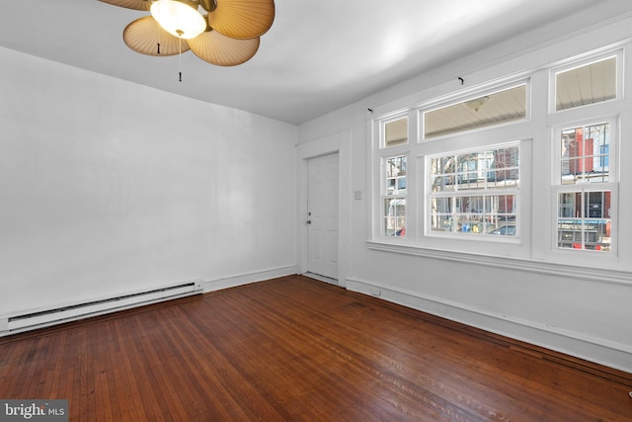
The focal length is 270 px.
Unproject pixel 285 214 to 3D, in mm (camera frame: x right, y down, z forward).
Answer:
(-553, 72, 4973)

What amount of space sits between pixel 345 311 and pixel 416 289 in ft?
2.99

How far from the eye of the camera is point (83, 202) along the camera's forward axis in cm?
309

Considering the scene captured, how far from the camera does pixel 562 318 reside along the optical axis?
2.31m

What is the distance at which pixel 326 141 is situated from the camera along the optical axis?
447 centimetres

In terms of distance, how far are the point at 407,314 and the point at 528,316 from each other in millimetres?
1131

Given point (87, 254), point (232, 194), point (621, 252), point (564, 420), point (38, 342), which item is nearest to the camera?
point (564, 420)

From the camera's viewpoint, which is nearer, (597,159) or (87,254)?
(597,159)

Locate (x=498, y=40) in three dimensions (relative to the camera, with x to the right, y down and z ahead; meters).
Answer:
(1.73, -1.62, 2.57)

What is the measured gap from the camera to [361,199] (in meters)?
3.96

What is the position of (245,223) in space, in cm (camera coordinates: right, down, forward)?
(-116, 21, 445)

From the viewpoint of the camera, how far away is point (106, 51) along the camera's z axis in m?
2.72

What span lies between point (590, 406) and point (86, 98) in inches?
205

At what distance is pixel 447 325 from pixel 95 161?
4.36 metres

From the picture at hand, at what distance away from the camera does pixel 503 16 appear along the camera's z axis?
223 cm

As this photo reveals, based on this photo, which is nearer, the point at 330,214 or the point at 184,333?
the point at 184,333

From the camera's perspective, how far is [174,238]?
3734 millimetres

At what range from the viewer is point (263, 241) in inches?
183

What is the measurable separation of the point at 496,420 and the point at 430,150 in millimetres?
2533

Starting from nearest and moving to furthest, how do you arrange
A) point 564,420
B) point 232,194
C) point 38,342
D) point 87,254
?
point 564,420, point 38,342, point 87,254, point 232,194

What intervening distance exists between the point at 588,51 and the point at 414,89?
4.93 ft

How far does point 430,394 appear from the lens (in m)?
1.83

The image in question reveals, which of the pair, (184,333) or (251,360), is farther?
(184,333)
